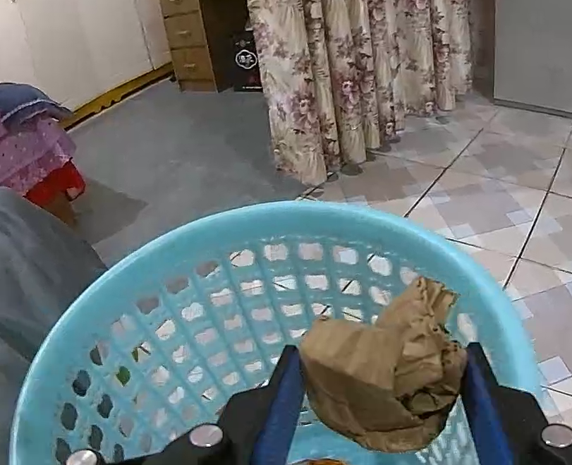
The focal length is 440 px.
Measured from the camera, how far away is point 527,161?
1157 mm

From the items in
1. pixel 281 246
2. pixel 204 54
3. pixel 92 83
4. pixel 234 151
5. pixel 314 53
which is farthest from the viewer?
pixel 92 83

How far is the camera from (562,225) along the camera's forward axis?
0.90 meters

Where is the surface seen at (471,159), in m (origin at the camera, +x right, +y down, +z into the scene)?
(0.560, -0.230, 1.231)

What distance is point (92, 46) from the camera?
2470 mm

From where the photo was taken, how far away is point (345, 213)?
0.25 m

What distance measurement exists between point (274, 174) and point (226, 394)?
3.642 feet

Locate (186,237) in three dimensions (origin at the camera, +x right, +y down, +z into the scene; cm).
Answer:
(-6.4, 0.3, 27.4)

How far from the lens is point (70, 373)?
220 millimetres

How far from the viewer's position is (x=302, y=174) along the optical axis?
1.17 metres

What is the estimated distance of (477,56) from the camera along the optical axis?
1.58m

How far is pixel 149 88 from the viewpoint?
2.80 metres

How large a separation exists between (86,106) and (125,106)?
29.2 cm

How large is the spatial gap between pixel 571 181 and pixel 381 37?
27.10 inches

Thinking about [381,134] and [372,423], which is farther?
[381,134]

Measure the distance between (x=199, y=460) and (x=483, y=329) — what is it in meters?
0.15

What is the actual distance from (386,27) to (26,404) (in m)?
1.22

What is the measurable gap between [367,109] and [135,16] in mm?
2241

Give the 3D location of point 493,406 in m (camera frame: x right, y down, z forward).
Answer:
(0.044, 0.038, 0.082)

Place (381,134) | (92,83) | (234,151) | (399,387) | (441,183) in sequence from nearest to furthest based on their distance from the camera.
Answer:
1. (399,387)
2. (441,183)
3. (381,134)
4. (234,151)
5. (92,83)

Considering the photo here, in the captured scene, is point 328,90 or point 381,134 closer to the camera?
point 328,90

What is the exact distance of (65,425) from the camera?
0.20 m

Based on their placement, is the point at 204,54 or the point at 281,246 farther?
the point at 204,54
